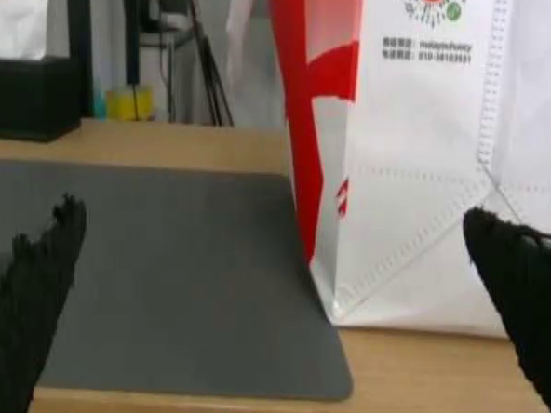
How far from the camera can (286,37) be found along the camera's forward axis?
1.236ft

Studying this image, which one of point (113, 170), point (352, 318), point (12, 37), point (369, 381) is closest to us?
point (369, 381)

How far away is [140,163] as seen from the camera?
2.149 feet

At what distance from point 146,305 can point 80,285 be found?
0.066m

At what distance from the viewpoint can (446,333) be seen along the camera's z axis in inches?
14.89

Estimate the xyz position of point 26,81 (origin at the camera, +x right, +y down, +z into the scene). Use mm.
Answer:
(-397, -150, 686)

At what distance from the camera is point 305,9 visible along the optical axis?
0.350 metres

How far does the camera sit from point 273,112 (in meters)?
3.152

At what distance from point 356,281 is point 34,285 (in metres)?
0.289

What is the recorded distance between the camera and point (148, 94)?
1154mm

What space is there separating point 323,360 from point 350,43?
0.570 feet

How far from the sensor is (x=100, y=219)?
0.487m

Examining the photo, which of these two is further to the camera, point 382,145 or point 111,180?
point 111,180

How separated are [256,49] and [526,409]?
2870 mm

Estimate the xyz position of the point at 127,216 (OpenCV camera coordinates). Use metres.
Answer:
(-0.169, 0.009, 0.503)

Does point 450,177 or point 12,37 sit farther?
point 12,37

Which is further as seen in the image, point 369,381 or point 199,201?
point 199,201

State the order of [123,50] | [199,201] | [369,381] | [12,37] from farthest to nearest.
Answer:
[123,50] → [12,37] → [199,201] → [369,381]

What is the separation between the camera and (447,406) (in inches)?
12.46

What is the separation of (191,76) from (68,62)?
2.011m

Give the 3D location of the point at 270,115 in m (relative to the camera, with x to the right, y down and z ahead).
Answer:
(-0.046, -0.471, 3.159)

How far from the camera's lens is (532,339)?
0.106 meters

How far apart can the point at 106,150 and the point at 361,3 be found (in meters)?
0.509
